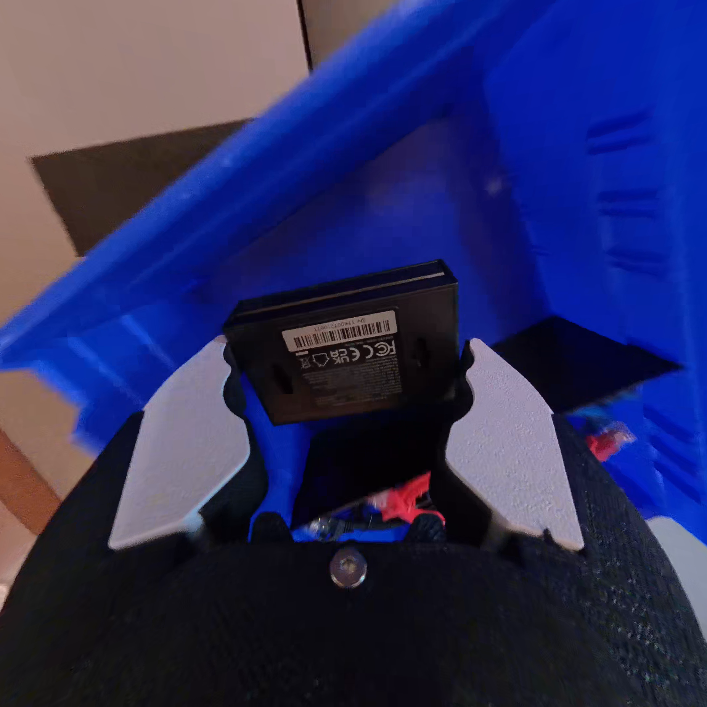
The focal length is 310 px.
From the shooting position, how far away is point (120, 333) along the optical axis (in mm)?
133

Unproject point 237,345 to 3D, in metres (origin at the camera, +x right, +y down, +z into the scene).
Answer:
(-0.044, -0.003, 0.113)

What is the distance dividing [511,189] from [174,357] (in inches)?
7.67

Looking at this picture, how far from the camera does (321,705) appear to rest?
37 millimetres

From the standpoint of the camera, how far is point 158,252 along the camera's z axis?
0.093 meters

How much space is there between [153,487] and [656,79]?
0.521 ft

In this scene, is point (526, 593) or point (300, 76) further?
point (300, 76)

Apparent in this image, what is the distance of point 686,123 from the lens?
8.3 centimetres

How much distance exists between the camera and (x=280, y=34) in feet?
0.445

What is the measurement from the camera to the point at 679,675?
4.3 cm

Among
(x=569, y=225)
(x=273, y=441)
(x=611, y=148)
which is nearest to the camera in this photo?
(x=611, y=148)

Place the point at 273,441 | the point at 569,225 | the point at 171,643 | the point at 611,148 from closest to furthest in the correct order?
the point at 171,643
the point at 611,148
the point at 569,225
the point at 273,441

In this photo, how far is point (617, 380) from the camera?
0.135m

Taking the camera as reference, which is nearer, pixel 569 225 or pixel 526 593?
pixel 526 593

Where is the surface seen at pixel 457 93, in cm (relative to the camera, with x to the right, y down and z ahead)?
(4.5, -11.3, 13.7)

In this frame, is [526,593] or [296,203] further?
[296,203]

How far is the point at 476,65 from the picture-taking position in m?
0.111

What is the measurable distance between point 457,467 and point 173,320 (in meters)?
0.158

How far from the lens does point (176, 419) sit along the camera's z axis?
0.082 meters

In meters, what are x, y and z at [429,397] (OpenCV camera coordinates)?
(0.031, 0.019, 0.128)

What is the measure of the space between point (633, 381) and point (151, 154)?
24.6 cm

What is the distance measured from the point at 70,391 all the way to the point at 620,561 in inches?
6.25

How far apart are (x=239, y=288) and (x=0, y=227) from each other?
0.129 m
